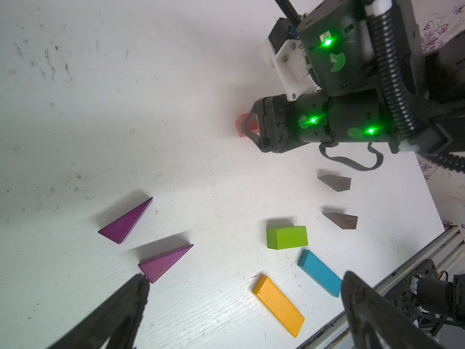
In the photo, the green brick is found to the right of the gripper.
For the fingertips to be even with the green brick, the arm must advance 7 inches.
